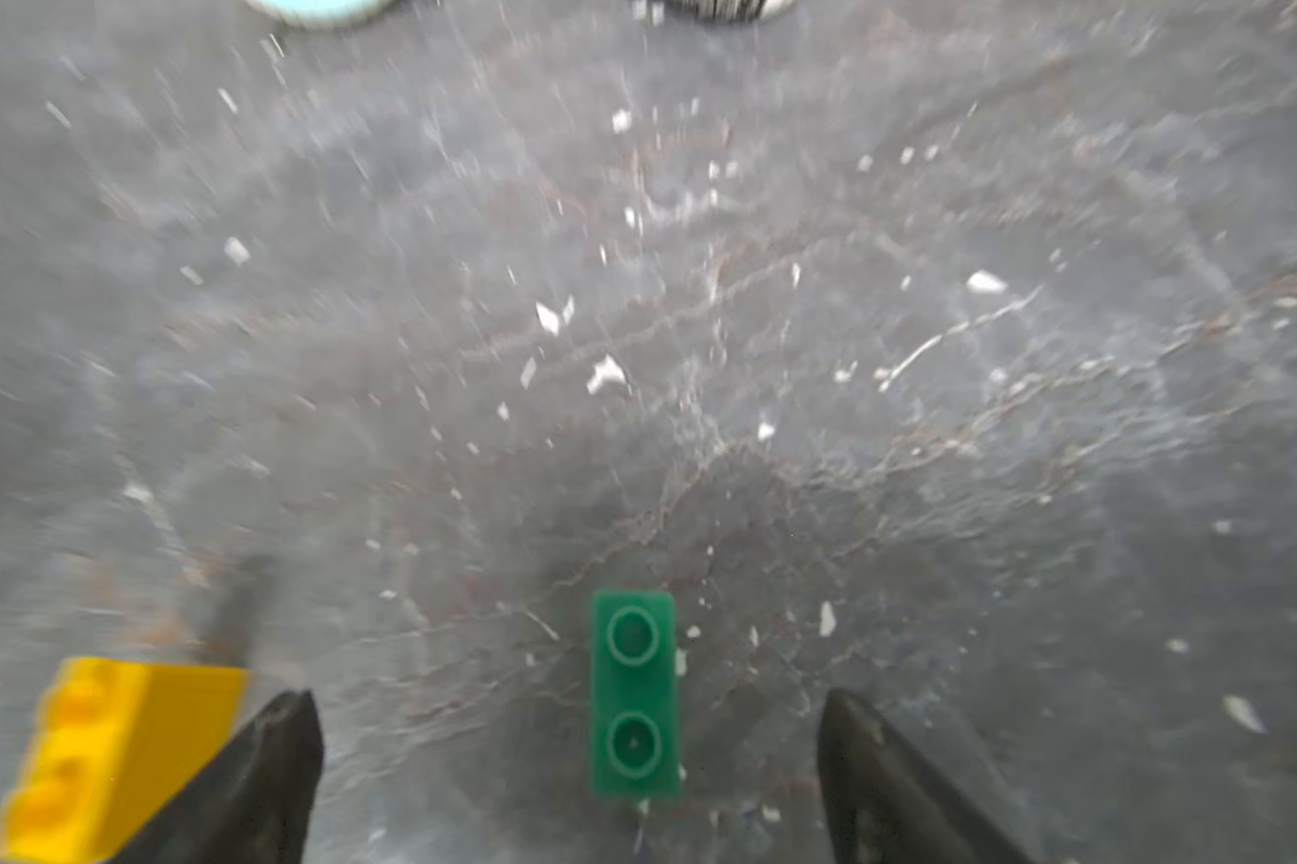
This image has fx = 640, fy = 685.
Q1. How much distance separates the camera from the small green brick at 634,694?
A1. It's about 11.5 cm away.

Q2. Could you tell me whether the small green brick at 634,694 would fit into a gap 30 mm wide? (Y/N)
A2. Y

